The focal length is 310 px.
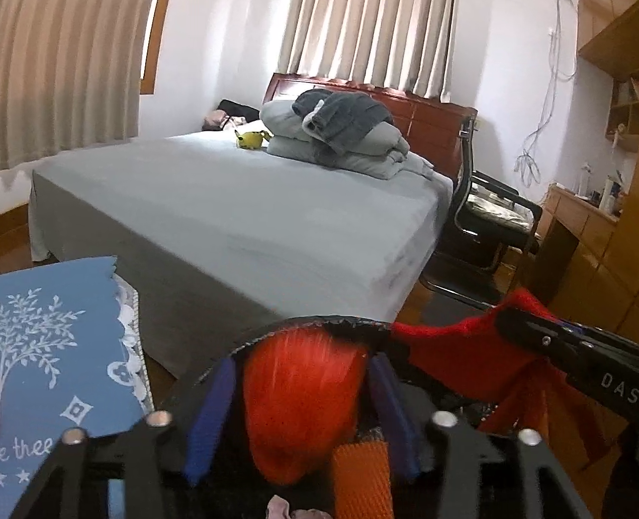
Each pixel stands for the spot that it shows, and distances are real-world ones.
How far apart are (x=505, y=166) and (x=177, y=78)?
2765 mm

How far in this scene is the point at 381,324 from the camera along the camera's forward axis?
33.0 cm

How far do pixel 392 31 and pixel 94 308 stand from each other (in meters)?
2.632

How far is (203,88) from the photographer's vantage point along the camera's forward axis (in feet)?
7.996

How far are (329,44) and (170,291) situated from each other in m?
2.494

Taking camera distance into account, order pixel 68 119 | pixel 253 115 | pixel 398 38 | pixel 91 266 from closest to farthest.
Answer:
pixel 91 266
pixel 68 119
pixel 398 38
pixel 253 115

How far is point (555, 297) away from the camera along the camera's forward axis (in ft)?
4.434

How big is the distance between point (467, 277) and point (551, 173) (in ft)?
3.778

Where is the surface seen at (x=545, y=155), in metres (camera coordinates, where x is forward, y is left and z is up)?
(1.749, -1.702, 0.823)

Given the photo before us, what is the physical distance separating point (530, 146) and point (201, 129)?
287.9cm

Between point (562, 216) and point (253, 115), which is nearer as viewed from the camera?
point (562, 216)

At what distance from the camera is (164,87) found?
80.93 inches

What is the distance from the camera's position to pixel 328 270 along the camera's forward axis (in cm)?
54.4

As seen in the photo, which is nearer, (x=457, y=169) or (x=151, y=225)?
(x=151, y=225)

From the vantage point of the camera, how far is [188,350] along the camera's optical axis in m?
0.649

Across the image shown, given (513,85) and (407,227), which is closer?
(407,227)

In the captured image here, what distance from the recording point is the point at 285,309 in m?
0.471

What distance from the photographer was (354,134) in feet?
4.341

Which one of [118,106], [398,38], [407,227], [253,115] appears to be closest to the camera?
[407,227]

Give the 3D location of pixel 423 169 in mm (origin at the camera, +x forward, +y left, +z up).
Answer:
(1880, -684, 598)

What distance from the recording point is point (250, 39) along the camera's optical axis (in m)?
2.485

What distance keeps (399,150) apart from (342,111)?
18.68 inches

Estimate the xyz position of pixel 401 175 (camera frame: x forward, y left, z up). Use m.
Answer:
(1.628, -0.458, 0.475)
